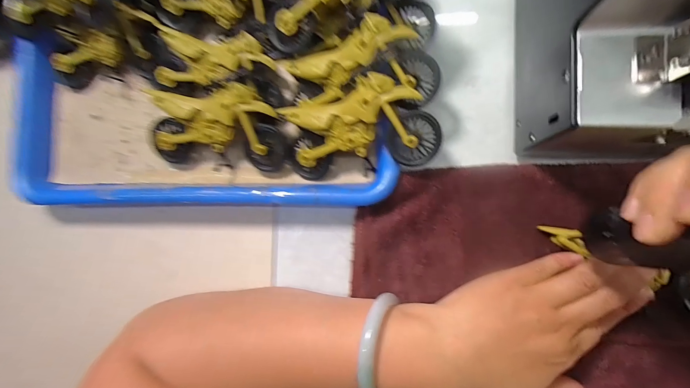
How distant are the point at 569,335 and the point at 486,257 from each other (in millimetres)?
66

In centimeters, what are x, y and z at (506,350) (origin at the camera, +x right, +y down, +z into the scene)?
(9.9, 9.6, 18.6)

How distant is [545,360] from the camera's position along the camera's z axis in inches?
7.26

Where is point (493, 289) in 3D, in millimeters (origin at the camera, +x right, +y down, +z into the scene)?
(99, 64, 204)

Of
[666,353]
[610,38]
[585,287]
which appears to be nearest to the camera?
[610,38]

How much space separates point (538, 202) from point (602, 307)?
7.5 centimetres

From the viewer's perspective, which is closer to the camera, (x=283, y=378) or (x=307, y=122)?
(x=283, y=378)

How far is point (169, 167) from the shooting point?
0.271 meters

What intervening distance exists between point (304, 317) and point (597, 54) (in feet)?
0.790

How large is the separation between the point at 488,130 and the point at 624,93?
8.8cm

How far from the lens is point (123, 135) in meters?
0.286

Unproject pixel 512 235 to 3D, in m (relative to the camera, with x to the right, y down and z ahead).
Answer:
(0.125, 0.031, 0.227)

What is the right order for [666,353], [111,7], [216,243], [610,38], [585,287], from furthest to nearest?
[216,243] → [111,7] → [666,353] → [585,287] → [610,38]

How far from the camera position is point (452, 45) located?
251mm

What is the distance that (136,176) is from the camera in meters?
0.283

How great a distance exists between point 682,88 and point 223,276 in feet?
2.657

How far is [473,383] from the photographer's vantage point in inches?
7.30

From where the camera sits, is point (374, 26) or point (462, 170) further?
point (462, 170)

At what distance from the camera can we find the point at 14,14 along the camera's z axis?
0.305 meters

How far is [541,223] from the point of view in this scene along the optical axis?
0.731 feet

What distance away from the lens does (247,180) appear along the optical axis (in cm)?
26.8

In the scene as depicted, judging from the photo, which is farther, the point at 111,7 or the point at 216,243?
the point at 216,243

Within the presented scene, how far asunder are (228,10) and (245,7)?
0.047ft
